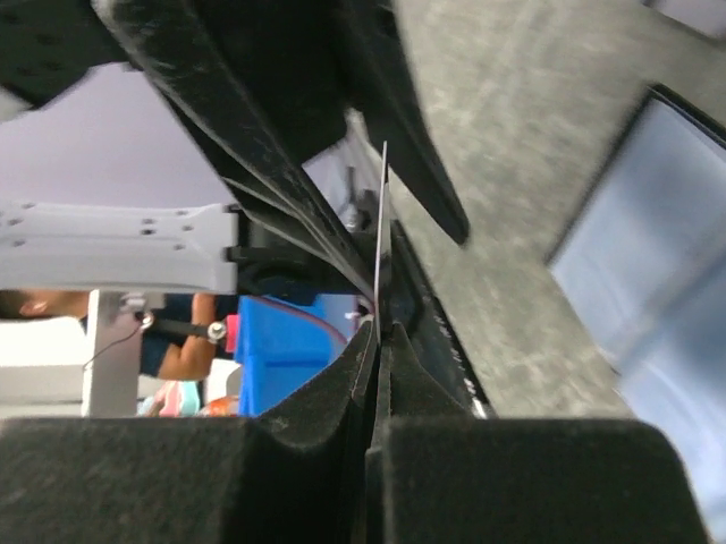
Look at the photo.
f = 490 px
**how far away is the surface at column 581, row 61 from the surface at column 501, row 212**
Approx. 9.9 centimeters

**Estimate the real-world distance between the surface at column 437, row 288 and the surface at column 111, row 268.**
Approx. 26.0 centimeters

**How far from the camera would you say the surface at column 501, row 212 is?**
Approx. 31.1 centimeters

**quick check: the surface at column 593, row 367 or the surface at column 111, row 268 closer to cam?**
The surface at column 593, row 367

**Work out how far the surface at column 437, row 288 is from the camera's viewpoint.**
Approx. 39.4 centimeters

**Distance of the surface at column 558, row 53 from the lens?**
Approx. 26.4 centimeters

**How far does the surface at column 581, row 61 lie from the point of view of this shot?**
Approx. 24.6 centimeters

